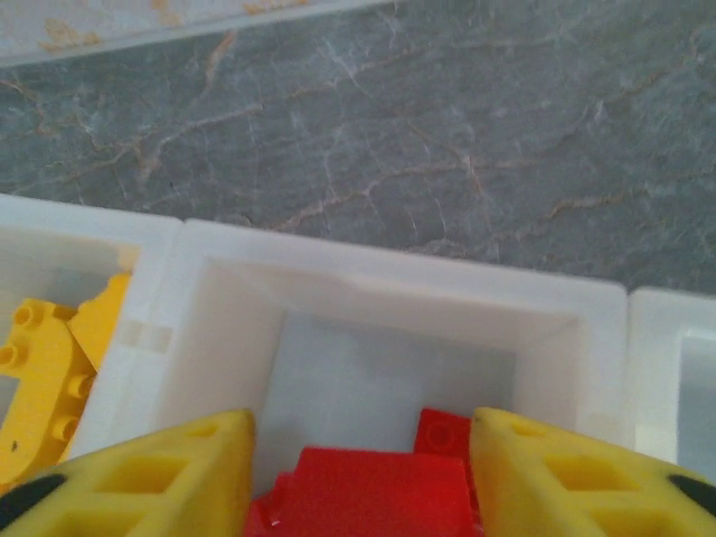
In this image, the depth of the point at column 479, row 446 is roughly 0.088 metres.
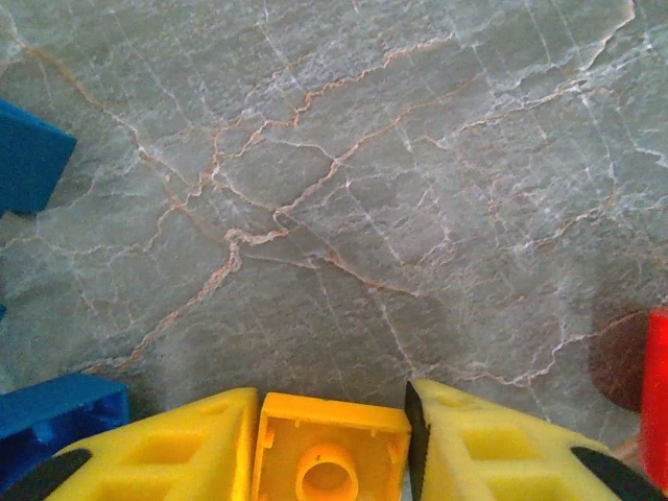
In this image, the depth of the small yellow lego at column 332, row 457 is roughly 0.084 metres.
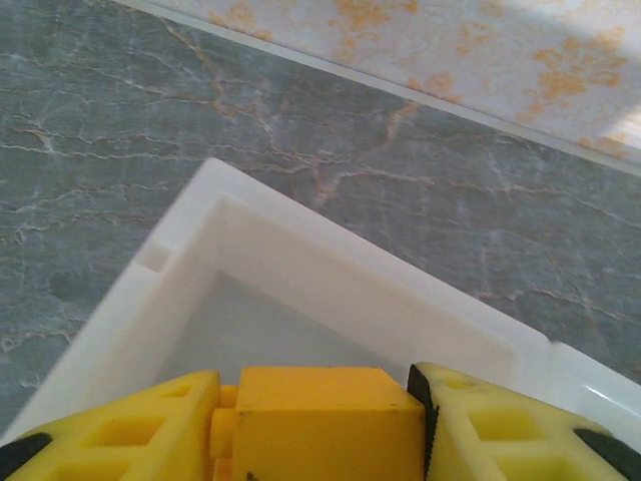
In this image, the depth of the yellow brick at column 326, row 419 is roughly 0.076 metres.
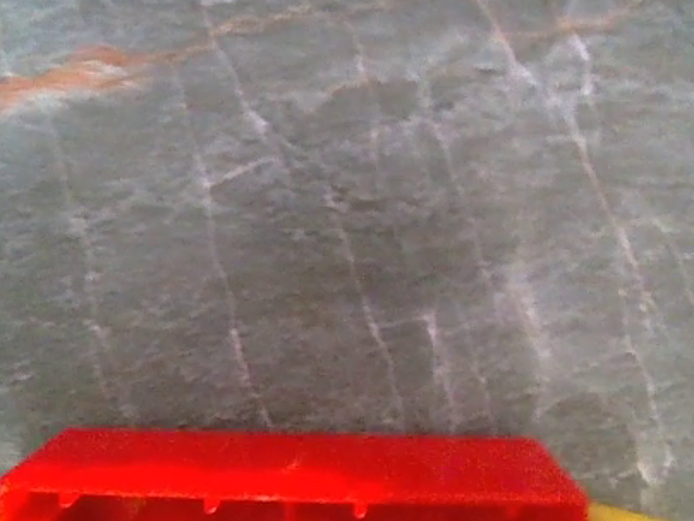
In this image, the depth of the point at column 282, row 324 is roughly 0.092 metres.
